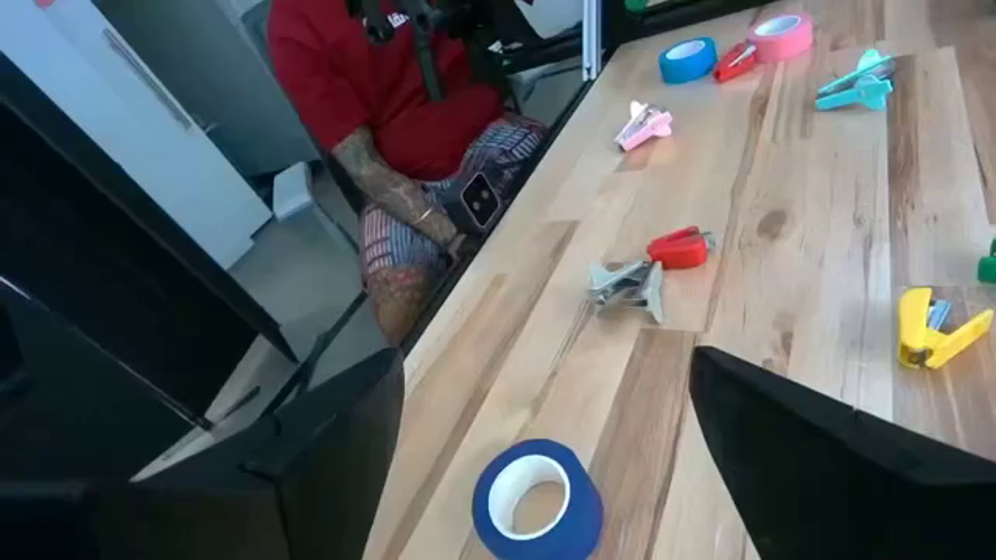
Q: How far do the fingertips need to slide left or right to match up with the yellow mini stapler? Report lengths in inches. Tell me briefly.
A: 7.3 inches to the right or so.
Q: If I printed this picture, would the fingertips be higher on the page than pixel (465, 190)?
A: No.
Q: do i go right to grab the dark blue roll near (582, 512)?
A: Yes
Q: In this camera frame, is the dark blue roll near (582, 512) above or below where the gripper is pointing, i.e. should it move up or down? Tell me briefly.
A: Nudge it down.
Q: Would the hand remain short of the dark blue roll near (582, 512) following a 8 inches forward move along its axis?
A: No
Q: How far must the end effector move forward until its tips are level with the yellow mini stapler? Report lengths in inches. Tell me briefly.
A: 4.3 inches or so.
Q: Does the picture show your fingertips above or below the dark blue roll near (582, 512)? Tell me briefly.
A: In the picture, the fingertips are above the dark blue roll near (582, 512).
